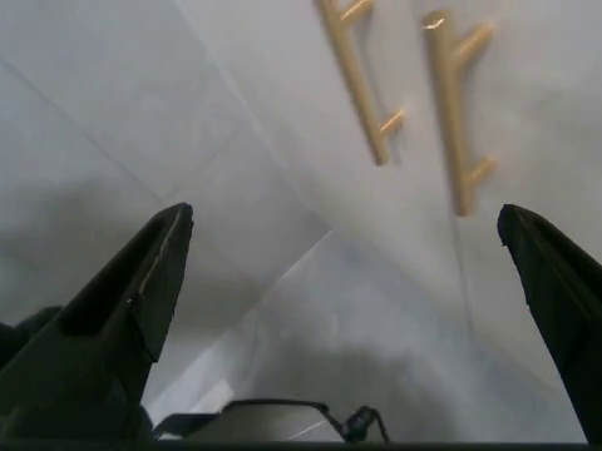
Question: how far away is the spot at (15, 272) from the camera in this shot
Round it.
Answer: around 63 centimetres

Question: Which is closer to where the photo was taken from, the spot at (48, 28) or the spot at (393, 64)?
Answer: the spot at (393, 64)

Question: Give me the direct distance from the spot at (4, 197) to the spot at (393, 64). Round it.
Answer: around 56 centimetres

Question: What depth would a depth sensor at the camera report for the spot at (4, 197)? Round it.
Answer: around 56 centimetres

Question: Estimate how far from the lens the spot at (250, 176) is. Round it.
Answer: around 77 centimetres

Question: Distance of the spot at (123, 20) from the lens? Round it.
Answer: around 53 centimetres

